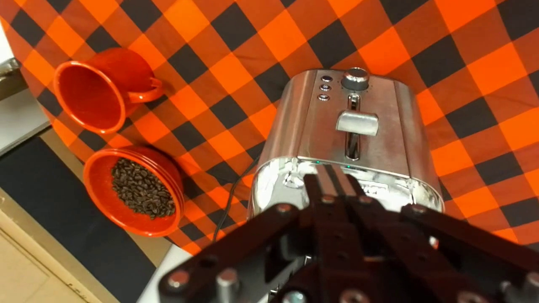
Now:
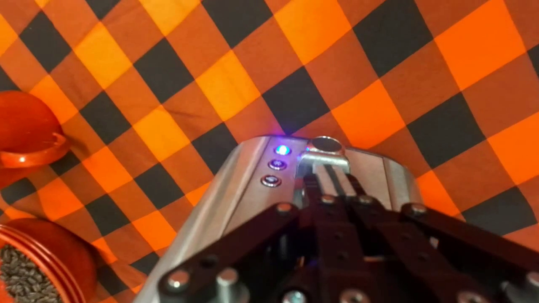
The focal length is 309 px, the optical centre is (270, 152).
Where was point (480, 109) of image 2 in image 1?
[462, 44]
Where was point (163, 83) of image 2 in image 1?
[233, 36]
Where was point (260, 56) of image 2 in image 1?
[306, 13]
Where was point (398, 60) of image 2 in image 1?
[407, 12]
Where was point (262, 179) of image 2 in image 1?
[319, 100]
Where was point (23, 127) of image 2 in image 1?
[135, 74]
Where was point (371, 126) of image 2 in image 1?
[386, 60]
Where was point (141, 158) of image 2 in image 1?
[215, 92]
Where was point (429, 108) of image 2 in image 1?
[427, 45]
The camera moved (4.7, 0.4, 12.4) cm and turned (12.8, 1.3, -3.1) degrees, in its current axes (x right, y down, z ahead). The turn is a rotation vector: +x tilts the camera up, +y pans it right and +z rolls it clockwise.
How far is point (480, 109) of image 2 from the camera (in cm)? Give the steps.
Same point in image 1: (462, 44)
Lens distortion: small
With the camera's turn undone = (462, 44) rotated by (-12.8, -1.3, 3.1) degrees = (447, 127)
Disparity in x = 447 − 480 = -33 px
Pixels from centre = 447 − 270 = 177 px
Depth = (focal length × move right − pixels from centre × move ahead) / disparity = (309 × 4.7 − 177 × 12.4) / (-33) = (1452.3 − 2194.8) / (-33) = -742.5 / (-33) = 22.5 cm
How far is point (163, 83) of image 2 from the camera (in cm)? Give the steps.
Same point in image 1: (233, 36)
Lens distortion: small
With the camera's turn undone = (233, 36) rotated by (-12.8, -1.3, 3.1) degrees = (232, 108)
Disparity in x = 232 − 163 = 69 px
Pixels from centre = 232 − 270 = -38 px
Depth = (focal length × move right − pixels from centre × move ahead) / disparity = (309 × 4.7 − (-38) × 12.4) / 69 = (1452.3 − (-471.2)) / 69 = 1923.5 / 69 = 27.9 cm
